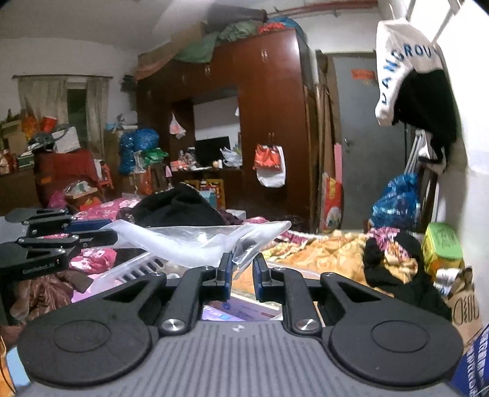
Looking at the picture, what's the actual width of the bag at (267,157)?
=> 280 mm
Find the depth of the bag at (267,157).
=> Somewhere near 2368 mm.
